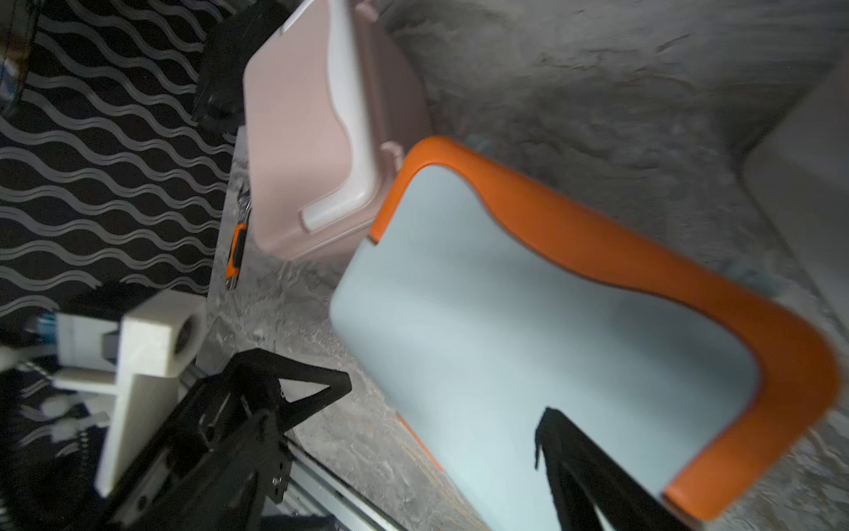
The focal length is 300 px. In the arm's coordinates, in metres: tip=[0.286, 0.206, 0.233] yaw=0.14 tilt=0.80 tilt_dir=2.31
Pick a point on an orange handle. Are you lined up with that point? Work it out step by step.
Orange handle: pixel (597, 257)
Going straight down, the gripper lands at: (484, 382)
Offset right in the image ≈ 0.057 m
Offset up in the image ≈ 0.060 m
Image right, in the arm's axes = (cos(yaw), sin(yaw)) = (cos(0.14), sin(0.14)) = (0.990, 0.140)
Image up, in the arm's axes = (-sin(yaw), cos(yaw)) = (-0.140, 0.990)
Move = offset right × image right + offset up × image up = 0.057 × (0.990, 0.140) + 0.060 × (-0.140, 0.990) = (0.048, 0.067) m
Target = tip + move = (0.286, 0.206) + (0.048, 0.067) = (0.334, 0.273) m
Length of the move = √(0.048² + 0.067²) = 0.082 m
Lined up (within 0.02 m)? 0.082 ≥ 0.02, so no
